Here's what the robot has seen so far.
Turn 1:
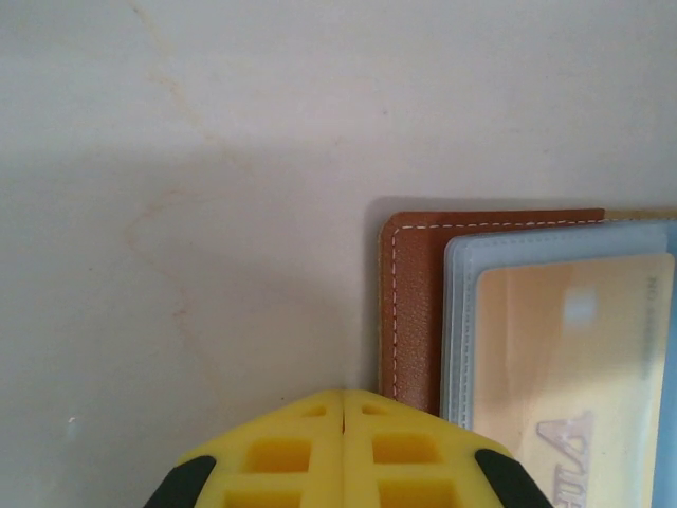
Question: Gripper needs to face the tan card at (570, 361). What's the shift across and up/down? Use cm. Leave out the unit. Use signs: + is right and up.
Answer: 4.9, 1.2

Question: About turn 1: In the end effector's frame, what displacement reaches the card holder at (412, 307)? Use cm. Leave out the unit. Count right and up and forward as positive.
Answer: 1.3, 2.6, 0.1

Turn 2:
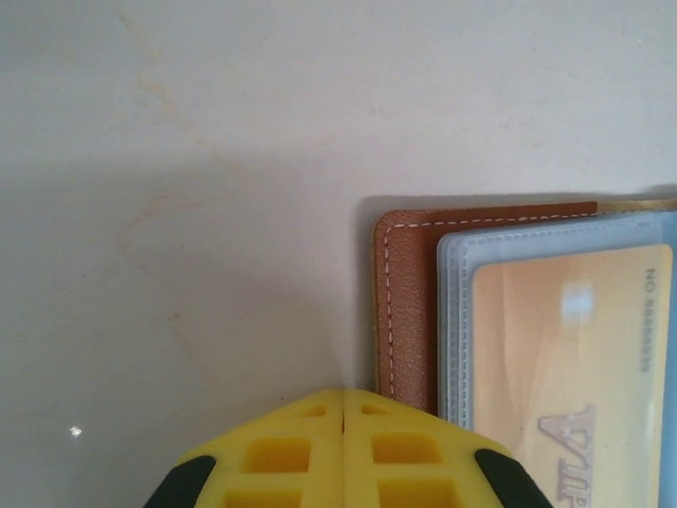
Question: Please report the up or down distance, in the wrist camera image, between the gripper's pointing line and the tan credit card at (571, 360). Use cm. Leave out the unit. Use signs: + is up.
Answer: 1.1

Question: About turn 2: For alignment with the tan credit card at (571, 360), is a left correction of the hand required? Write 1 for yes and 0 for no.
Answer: 0

